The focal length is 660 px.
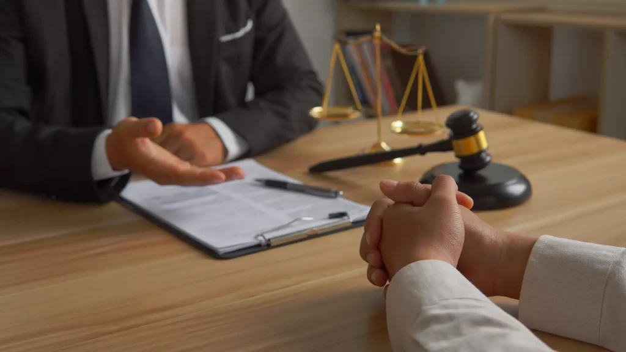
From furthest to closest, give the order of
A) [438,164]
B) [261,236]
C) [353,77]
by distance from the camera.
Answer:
[353,77], [438,164], [261,236]

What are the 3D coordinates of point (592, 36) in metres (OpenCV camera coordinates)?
(1.08, -0.54, 2.55)

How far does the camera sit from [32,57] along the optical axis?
1.39 metres

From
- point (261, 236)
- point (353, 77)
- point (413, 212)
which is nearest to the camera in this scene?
point (413, 212)

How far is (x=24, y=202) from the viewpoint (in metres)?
1.08

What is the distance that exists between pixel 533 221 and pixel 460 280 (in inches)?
13.6

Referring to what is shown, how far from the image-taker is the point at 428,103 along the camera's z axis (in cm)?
295

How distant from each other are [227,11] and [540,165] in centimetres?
85

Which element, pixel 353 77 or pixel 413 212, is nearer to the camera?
pixel 413 212

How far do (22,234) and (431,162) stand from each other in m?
0.70

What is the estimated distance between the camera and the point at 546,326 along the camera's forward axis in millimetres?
655

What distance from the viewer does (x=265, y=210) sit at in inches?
38.1

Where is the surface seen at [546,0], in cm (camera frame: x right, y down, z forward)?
(95, -71, 267)

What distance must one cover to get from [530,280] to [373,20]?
9.06 ft

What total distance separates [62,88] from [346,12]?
79.5 inches

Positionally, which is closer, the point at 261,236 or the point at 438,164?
the point at 261,236

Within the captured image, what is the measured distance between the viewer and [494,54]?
253 centimetres

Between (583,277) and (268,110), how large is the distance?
855 mm

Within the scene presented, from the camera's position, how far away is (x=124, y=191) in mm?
1096

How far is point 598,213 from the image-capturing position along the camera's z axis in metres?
0.95

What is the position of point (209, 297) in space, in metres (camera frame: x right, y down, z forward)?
(-0.11, 0.13, 0.72)

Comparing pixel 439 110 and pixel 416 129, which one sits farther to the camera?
pixel 439 110

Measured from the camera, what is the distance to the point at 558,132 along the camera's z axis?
1.43 m
